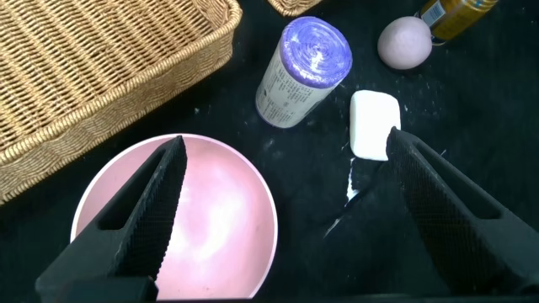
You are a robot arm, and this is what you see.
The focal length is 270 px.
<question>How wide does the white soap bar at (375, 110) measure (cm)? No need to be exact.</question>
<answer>6 cm</answer>
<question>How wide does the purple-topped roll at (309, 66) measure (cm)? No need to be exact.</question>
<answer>6 cm</answer>
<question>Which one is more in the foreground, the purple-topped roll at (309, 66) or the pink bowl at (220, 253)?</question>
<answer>the purple-topped roll</answer>
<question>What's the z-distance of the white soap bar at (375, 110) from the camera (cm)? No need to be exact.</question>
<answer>33 cm</answer>
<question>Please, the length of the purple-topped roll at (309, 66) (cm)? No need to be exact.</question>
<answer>12 cm</answer>
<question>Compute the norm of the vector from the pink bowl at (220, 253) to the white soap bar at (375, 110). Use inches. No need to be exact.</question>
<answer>10 in</answer>
